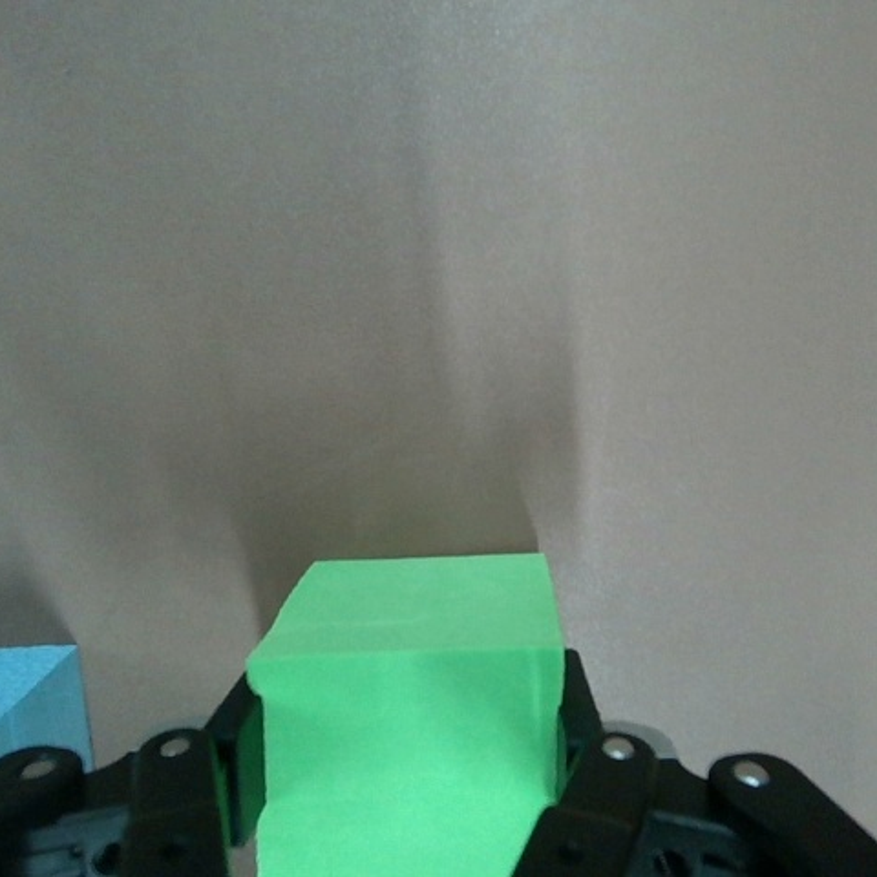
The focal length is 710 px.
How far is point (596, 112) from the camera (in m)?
0.171
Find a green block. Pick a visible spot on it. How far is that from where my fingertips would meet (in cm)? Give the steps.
Where the fingertips would meet: at (418, 714), depth ~ 16.4 cm
Green block: at (406, 676), depth ~ 13.1 cm
Ahead = object depth - fingertip depth = 13.1 - 16.4 = -3.3 cm
Right of the fingertips ~ 0.0 cm
Down from the fingertips ~ -2.0 cm
Distance = sqrt(ahead**2 + right**2 + down**2) = sqrt((-3.3)**2 + 0.0**2 + (-2.0)**2) = 3.9 cm
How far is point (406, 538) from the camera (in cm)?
18.4
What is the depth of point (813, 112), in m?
0.174
